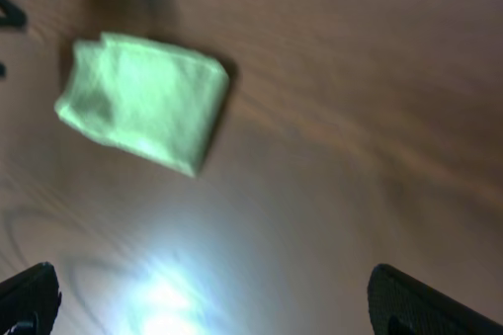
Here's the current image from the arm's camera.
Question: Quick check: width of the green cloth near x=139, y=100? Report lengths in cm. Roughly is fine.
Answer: ~11 cm

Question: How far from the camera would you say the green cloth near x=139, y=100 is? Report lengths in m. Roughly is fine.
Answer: ~0.31 m

